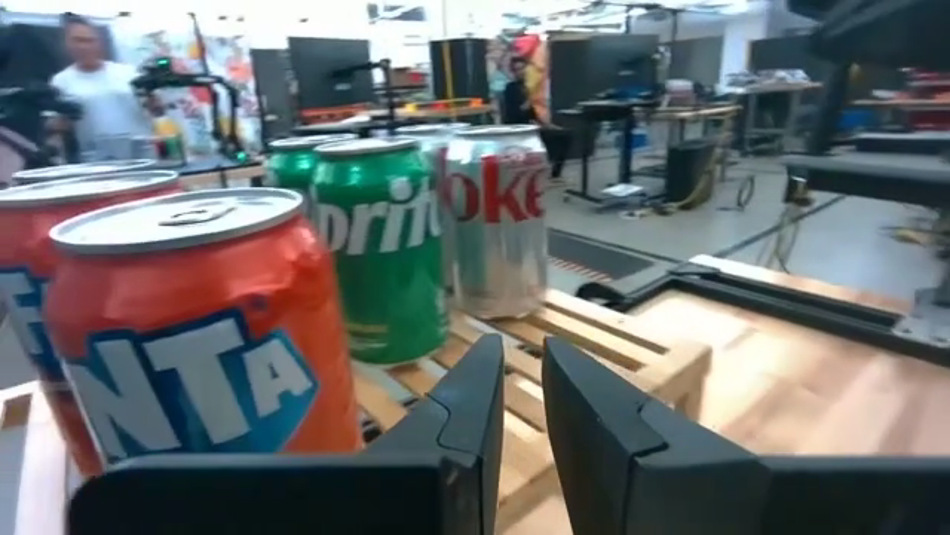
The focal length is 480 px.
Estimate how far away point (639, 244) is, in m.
3.470
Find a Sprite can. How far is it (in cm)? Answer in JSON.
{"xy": [377, 208], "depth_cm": 23.4}
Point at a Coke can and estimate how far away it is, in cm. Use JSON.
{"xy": [496, 158], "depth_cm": 28.2}
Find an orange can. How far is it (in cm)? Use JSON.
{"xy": [196, 318], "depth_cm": 10.0}
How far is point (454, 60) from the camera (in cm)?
482.4
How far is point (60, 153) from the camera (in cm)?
251.0
